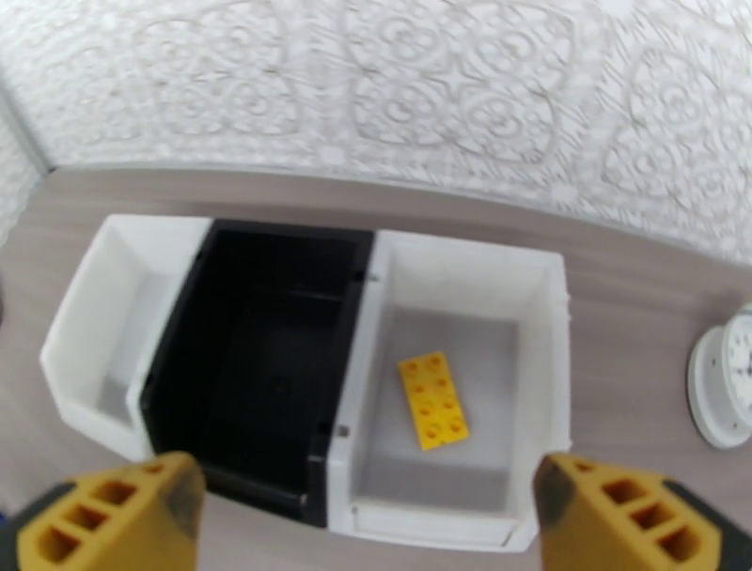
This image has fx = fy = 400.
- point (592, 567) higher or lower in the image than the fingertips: lower
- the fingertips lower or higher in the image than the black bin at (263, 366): lower
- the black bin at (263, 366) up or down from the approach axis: down
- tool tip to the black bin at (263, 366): 211 mm
